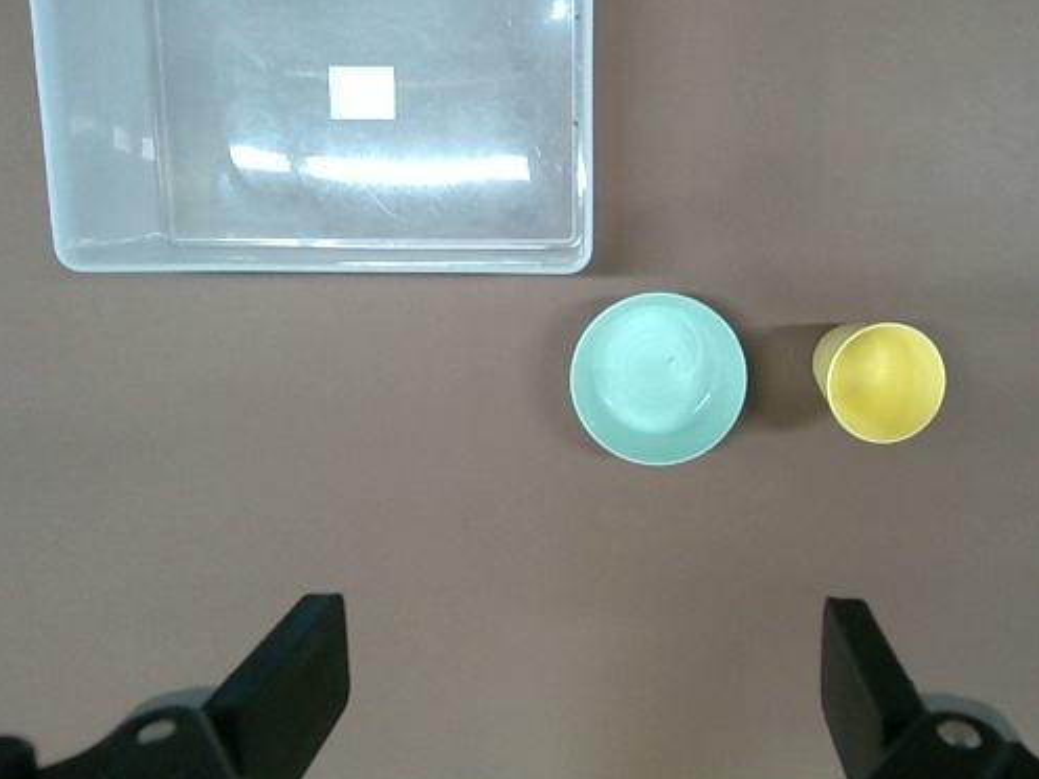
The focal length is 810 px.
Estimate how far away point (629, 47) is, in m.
0.558
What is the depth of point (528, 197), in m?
0.572
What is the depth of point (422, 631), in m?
0.617
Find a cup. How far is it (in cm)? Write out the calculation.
Pixel: (876, 371)
Edge pixels: (879, 323), (879, 442)
Size in the image = 442 - 323 = 119 px
Physical size ≈ 8.1 cm
Distance = focal length × physical size / size in the image = 810 × 8.1 / 119 = 55.1 cm
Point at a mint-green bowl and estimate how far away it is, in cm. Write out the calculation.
Pixel: (658, 377)
Edge pixels: (570, 379), (746, 379)
Size in the image = 746 - 570 = 176 px
Physical size ≈ 12.1 cm
Distance = focal length × physical size / size in the image = 810 × 12.1 / 176 = 55.7 cm
